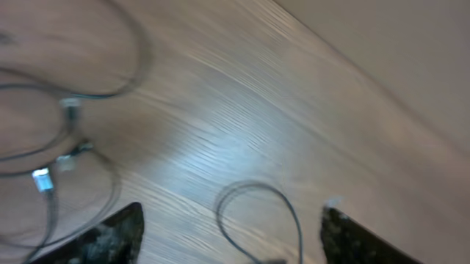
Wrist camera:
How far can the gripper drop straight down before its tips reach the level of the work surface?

30.1 cm

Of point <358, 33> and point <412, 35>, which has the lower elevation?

point <358, 33>

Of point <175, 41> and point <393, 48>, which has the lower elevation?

point <175, 41>

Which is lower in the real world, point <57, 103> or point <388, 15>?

point <57, 103>

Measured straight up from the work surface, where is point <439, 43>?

14.7 cm

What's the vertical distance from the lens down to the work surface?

39.2 cm

